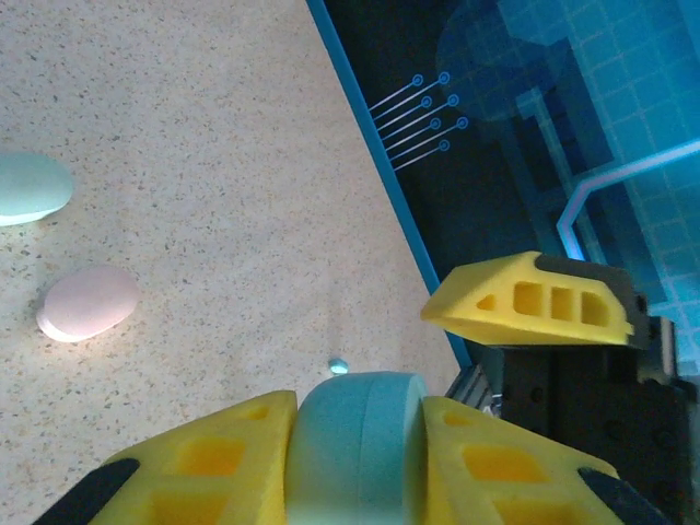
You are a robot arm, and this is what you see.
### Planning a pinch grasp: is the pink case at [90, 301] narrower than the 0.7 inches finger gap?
no

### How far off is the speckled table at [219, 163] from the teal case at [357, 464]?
approx. 15.6 inches

